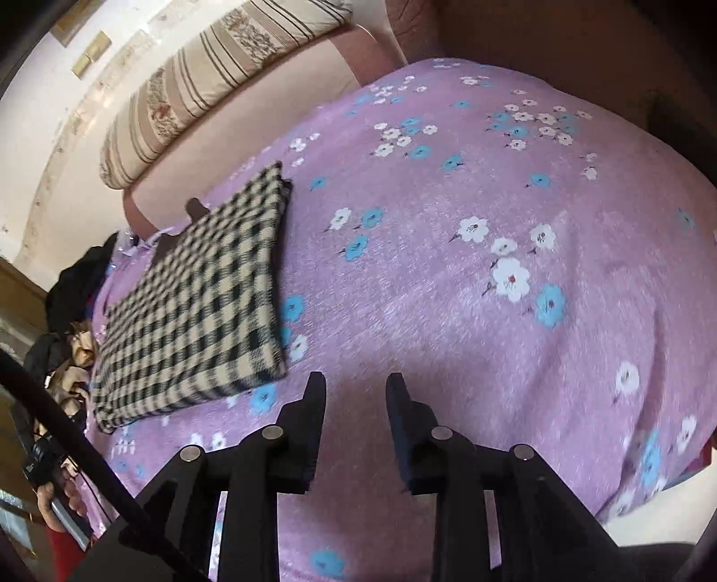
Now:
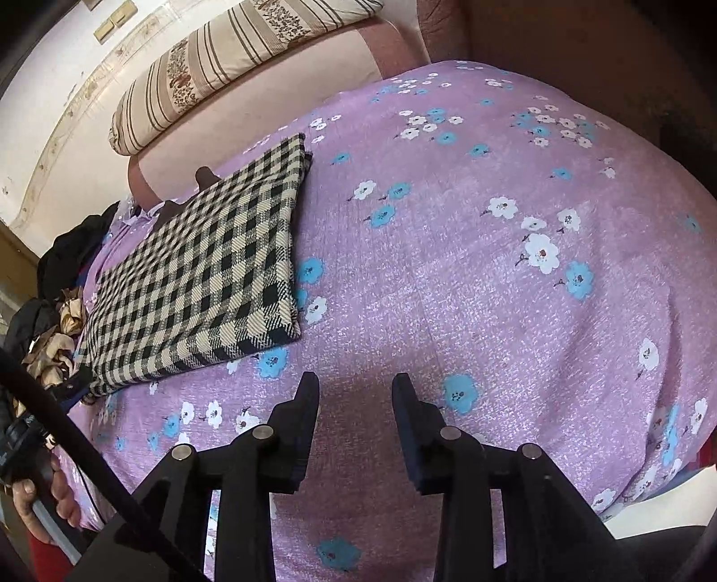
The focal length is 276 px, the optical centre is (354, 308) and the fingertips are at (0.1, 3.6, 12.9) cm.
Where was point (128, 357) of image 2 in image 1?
[140, 394]
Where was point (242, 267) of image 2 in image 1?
[230, 309]
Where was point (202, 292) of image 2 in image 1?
[199, 332]
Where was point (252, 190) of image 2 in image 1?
[235, 229]
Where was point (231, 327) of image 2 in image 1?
[224, 368]
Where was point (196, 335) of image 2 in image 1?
[197, 374]
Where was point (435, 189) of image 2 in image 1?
[406, 213]
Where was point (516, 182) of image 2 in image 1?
[489, 197]
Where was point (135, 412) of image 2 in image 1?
[151, 442]
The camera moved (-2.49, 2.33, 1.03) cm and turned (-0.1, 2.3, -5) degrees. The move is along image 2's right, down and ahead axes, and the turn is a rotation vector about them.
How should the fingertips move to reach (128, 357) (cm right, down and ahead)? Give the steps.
Same point in image 1: (140, 394)
Lens distortion: too large to triangulate
Depth ~ 20.9 cm
Right of the camera ~ -23.1 cm
Down from the camera ~ 5.1 cm
Offset = (right, down, depth) - fingertips = (-23.1, 5.1, 20.9) - (0.1, 3.6, 12.9) = (-23.2, 1.5, 8.0) cm
Between the fingers? no
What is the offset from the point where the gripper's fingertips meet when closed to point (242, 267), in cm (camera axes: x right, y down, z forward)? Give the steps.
Same point in image 1: (230, 309)
Lens distortion: too large to triangulate
Depth ~ 20.1 cm
Right of the camera ~ -8.7 cm
Down from the camera ~ -3.2 cm
Offset = (right, down, depth) - fingertips = (-8.7, -3.2, 20.1) - (0.1, 3.6, 12.9) = (-8.8, -6.8, 7.2) cm
Between the fingers? no
